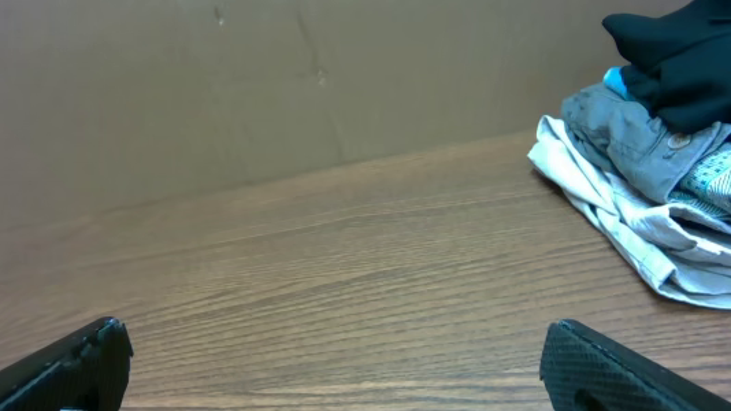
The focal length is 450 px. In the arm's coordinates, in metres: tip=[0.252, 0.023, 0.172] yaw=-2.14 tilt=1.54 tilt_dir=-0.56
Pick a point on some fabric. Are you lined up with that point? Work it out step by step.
Fabric: pixel (700, 77)
Spot straight below the gripper: below the image
Offset right in the image ≈ 0.257 m
Offset up in the image ≈ 0.257 m
Image right, in the arm's axes = (cos(yaw), sin(yaw)) = (cos(-2.14), sin(-2.14)) = (-0.539, -0.842)
Image up, in the arm's axes = (-sin(yaw), cos(yaw)) = (0.842, -0.539)
Move = offset right * image right + offset up * image up = 0.257 * (-0.539, -0.842) + 0.257 * (0.842, -0.539) = (0.078, -0.355) m
Target = tip + move = (0.252, 0.023) + (0.078, -0.355) = (0.330, -0.332) m
Distance to move = sqrt(0.078^2 + (-0.355)^2) = 0.363 m
Lined up (within 0.02 m)? 0.363 >= 0.02, so no
